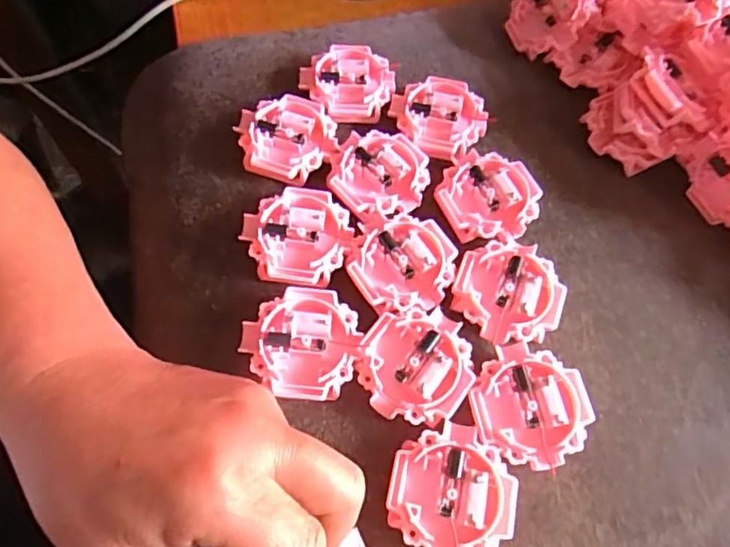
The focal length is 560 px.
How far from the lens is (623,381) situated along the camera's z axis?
0.273 meters

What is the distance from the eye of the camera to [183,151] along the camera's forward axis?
12.75 inches

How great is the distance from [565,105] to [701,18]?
8.2 centimetres

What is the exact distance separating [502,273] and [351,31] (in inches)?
7.71

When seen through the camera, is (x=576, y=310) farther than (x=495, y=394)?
Yes

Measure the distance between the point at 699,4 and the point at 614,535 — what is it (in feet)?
0.940

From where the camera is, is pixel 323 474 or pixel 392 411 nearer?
pixel 323 474

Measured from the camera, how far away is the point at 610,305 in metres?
0.292

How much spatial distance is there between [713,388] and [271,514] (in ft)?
0.728

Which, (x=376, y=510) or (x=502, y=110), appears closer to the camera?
(x=376, y=510)

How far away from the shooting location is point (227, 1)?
0.389 meters

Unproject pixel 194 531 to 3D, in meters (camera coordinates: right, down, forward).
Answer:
(-0.052, 0.079, 0.171)

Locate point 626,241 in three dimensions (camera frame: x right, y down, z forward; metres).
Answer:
(0.144, -0.018, 0.309)

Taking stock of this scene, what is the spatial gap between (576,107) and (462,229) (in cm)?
12.2

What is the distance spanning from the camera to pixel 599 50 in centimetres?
35.4

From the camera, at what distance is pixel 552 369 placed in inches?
10.20

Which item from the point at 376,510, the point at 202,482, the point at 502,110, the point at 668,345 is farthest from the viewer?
the point at 502,110

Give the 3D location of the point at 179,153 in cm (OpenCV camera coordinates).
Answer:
(-10.7, -7.0, 32.5)

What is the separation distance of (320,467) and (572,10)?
30.2cm

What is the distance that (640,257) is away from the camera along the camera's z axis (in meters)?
0.304

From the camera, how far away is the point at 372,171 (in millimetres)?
305

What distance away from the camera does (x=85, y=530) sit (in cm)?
17.8

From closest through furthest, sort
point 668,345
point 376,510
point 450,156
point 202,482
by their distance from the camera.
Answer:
1. point 202,482
2. point 376,510
3. point 668,345
4. point 450,156
